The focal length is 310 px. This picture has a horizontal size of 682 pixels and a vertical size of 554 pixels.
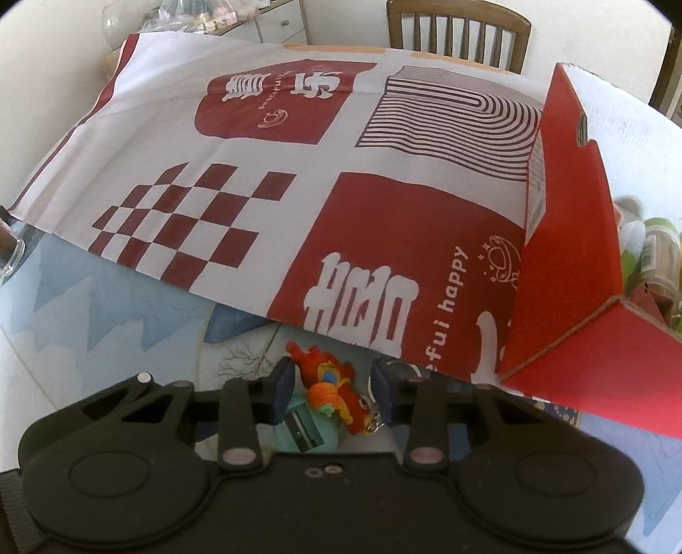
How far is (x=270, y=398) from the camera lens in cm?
9.2

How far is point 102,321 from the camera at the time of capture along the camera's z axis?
21.3 cm

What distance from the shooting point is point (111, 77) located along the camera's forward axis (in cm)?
53.8

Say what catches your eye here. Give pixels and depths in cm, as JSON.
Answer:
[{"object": "open red box", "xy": [567, 255], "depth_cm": 10.9}]

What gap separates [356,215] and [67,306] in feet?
0.932

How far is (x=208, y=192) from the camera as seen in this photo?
10.18 inches

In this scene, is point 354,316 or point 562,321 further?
point 354,316

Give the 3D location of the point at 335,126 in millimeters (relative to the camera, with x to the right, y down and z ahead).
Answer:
(1, -159, 280)

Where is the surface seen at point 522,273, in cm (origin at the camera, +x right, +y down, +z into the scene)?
(12.2, -1.1, 18.0)

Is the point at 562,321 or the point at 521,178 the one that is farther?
the point at 521,178

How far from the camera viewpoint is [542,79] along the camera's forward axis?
72.6cm

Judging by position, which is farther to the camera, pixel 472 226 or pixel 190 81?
pixel 190 81

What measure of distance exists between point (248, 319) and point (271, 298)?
0.021 metres

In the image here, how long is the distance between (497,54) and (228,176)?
1.029 m

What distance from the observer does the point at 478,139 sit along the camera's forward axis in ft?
0.823

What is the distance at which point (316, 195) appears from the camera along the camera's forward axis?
23.5cm

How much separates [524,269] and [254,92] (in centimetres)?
37.0

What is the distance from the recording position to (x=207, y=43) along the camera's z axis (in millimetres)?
474
